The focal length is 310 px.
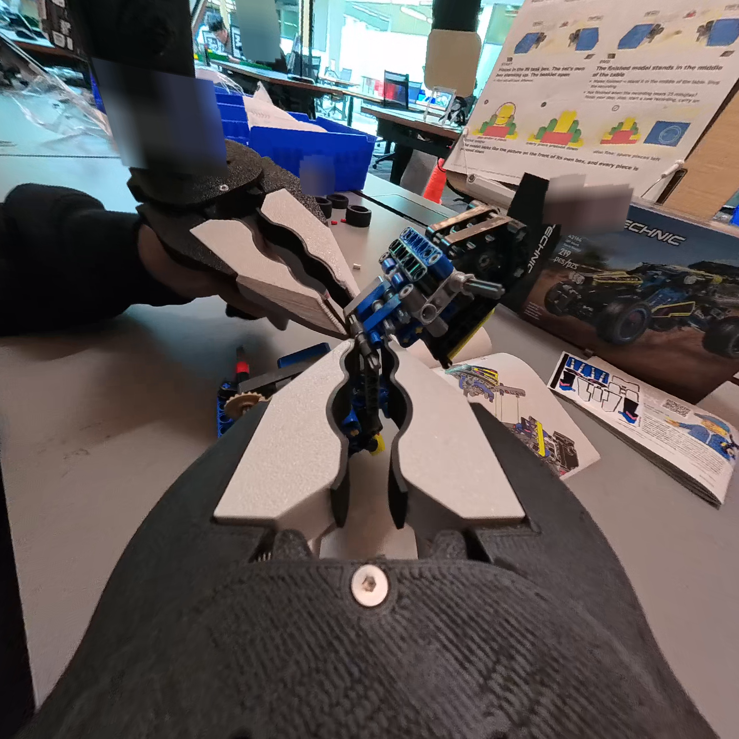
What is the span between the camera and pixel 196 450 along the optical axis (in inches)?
7.60

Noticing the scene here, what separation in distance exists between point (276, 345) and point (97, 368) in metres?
0.128

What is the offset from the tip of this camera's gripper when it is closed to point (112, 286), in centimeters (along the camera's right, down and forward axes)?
(-19.0, -4.7, 7.7)

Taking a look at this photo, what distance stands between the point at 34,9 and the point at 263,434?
179.98 inches

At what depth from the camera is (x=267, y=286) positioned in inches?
6.37

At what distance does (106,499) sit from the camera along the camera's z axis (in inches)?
6.49

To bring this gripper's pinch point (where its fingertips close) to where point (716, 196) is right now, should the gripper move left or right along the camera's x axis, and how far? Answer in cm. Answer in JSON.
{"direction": "right", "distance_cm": 35.9}

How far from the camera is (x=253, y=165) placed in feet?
0.631

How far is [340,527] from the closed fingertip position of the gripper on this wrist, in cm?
10.6

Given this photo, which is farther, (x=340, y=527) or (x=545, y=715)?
(x=340, y=527)

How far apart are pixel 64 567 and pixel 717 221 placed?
0.501m

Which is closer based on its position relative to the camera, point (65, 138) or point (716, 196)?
point (716, 196)

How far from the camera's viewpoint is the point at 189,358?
248mm

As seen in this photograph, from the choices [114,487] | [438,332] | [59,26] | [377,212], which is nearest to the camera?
[438,332]

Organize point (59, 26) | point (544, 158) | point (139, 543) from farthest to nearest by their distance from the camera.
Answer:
1. point (59, 26)
2. point (544, 158)
3. point (139, 543)

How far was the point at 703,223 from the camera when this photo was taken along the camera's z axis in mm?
257

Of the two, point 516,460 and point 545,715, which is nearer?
point 545,715

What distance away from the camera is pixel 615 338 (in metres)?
0.328

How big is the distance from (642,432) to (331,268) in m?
0.290

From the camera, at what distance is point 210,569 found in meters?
0.055

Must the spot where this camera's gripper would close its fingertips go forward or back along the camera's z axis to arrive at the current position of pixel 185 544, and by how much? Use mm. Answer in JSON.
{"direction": "back", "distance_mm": 94}

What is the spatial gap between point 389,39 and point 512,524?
252.36 inches

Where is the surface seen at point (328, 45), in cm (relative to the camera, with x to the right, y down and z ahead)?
(-62.1, -486.3, 465.0)

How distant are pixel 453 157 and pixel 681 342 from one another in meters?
0.393

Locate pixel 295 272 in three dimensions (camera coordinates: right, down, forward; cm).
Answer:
(-4.9, -6.5, 20.7)

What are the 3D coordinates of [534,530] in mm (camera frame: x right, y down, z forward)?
(32, 32, 61)

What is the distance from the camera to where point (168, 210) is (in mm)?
172
